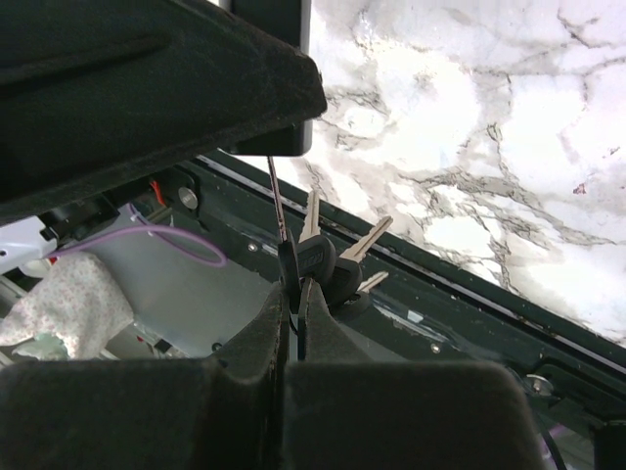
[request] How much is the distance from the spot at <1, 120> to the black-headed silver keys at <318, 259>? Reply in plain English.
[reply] The spot at <1, 120> and the black-headed silver keys at <318, 259> are 10.2 cm apart.
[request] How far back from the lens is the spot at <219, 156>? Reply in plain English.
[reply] The camera is separated from the spot at <219, 156> by 42.2 cm.
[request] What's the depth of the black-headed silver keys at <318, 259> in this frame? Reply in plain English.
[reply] The black-headed silver keys at <318, 259> appears at a camera distance of 14.9 cm.
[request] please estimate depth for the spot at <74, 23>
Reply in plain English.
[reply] The spot at <74, 23> is at a depth of 7.4 cm.
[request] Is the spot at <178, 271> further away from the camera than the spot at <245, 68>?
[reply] yes
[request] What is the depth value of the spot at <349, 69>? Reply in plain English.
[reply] Measured from the camera, the spot at <349, 69> is 29.0 cm away.
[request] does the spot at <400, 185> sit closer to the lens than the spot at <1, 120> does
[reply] no
